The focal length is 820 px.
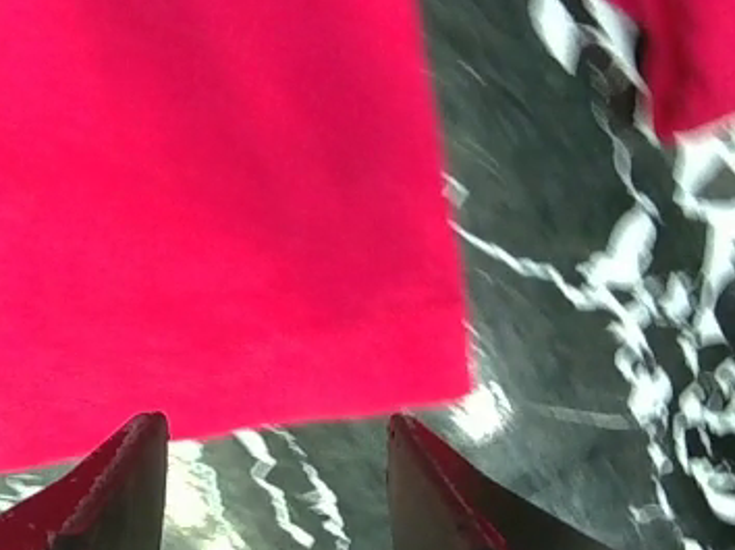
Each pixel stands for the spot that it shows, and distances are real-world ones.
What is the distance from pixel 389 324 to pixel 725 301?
80 mm

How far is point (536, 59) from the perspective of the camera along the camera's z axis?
18.1 centimetres

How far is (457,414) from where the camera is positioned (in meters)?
0.198

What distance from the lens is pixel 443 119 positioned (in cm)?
18.2

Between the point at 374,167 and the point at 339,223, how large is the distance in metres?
0.014

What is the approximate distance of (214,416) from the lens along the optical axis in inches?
7.44

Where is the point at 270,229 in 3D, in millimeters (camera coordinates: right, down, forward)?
(-22, -10, 181)

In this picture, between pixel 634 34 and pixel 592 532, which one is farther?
pixel 592 532

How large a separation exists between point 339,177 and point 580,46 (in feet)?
0.190

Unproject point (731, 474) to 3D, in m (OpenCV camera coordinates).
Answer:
(0.091, 0.050, 0.211)

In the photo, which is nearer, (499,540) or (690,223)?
(499,540)

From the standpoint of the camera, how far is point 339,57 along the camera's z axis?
175 millimetres

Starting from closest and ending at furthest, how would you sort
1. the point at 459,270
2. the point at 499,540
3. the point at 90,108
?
1. the point at 499,540
2. the point at 90,108
3. the point at 459,270

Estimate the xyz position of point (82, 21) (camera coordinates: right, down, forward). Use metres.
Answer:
(-0.059, -0.052, 0.166)

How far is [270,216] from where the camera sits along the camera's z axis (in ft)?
0.593

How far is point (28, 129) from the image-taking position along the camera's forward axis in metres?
0.169

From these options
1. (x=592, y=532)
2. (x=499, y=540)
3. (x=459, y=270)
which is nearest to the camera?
(x=499, y=540)

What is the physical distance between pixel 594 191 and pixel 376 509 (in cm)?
9.2

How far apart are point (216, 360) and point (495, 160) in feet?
0.252

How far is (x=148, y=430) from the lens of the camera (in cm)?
13.3

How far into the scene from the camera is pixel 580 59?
0.598 feet

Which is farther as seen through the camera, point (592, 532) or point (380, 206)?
point (592, 532)

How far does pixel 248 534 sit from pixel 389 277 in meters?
0.074
